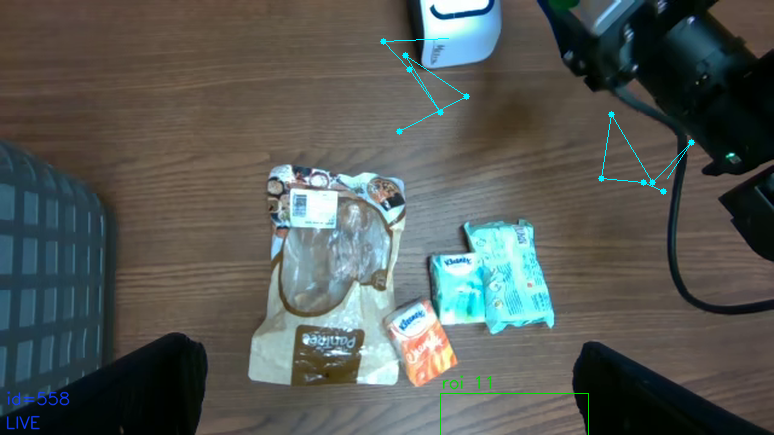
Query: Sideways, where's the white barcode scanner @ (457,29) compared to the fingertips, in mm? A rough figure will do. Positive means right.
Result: 74
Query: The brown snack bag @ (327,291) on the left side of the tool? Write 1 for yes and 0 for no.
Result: 1
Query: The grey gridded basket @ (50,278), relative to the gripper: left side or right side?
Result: left
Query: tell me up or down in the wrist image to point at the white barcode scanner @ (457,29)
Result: up
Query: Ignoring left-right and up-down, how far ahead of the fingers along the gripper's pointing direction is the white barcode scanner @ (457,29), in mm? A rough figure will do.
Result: 398
